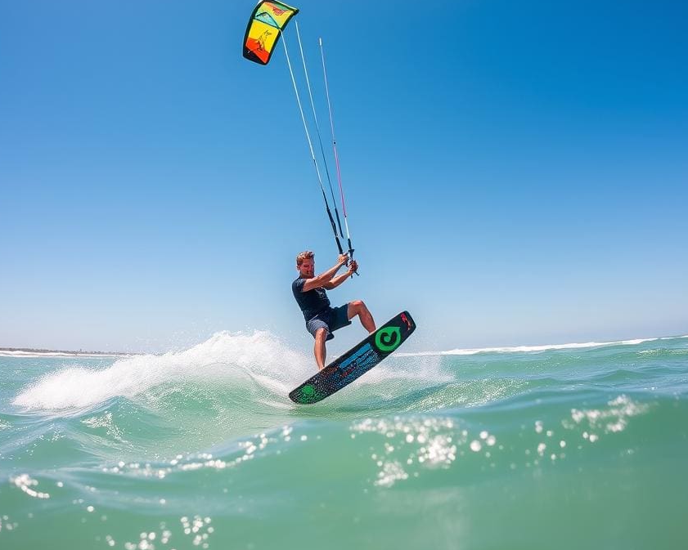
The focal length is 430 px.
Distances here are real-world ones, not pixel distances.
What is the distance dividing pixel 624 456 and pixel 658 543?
76 cm

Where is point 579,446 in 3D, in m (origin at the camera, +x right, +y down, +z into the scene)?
(1.57, 1.15, 2.88)

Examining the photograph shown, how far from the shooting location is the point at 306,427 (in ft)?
11.0

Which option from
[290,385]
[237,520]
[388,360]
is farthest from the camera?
[388,360]

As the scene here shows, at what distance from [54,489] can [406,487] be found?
7.31 ft

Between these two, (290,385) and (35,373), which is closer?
(290,385)

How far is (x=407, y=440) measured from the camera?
2.94 m

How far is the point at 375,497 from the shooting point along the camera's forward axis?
2.48 meters

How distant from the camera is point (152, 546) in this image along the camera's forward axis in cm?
226

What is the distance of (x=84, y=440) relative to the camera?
4.05 meters

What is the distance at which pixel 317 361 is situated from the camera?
21.8ft

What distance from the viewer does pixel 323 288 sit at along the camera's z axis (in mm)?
7571

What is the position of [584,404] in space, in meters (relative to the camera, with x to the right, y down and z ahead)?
(1.86, 1.01, 3.36)

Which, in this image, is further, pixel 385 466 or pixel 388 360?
pixel 388 360

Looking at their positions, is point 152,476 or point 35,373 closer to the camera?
point 152,476

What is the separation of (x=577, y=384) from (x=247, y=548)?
15.0 ft

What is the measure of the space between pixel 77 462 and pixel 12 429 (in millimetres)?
2106

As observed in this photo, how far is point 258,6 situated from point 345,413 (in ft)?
22.5

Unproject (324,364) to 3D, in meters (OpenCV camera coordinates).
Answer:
(-0.31, 1.40, 6.75)

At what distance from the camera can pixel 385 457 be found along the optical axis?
280 cm

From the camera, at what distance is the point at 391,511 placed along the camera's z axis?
2366 millimetres

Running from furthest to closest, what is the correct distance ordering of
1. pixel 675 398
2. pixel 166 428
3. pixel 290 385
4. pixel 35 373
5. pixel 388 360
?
pixel 35 373
pixel 388 360
pixel 290 385
pixel 166 428
pixel 675 398

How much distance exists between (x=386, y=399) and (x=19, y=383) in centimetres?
932
